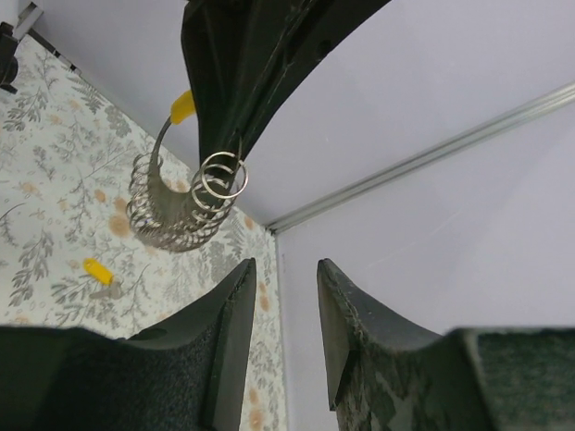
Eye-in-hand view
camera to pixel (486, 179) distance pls Looks like 817mm.
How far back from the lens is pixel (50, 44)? It's roughly 630mm from the lens.
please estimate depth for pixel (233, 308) Approximately 94mm.
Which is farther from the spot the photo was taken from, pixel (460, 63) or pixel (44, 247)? Pixel (460, 63) is the farther one.
